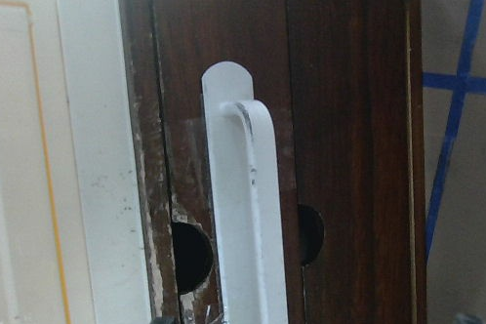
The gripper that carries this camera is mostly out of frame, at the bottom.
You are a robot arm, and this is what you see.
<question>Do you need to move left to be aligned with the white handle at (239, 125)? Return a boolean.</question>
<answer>true</answer>
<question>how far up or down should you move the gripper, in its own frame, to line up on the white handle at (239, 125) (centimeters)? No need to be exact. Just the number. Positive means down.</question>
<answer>-6</answer>
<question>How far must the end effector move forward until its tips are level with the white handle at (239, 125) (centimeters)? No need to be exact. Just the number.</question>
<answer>9</answer>
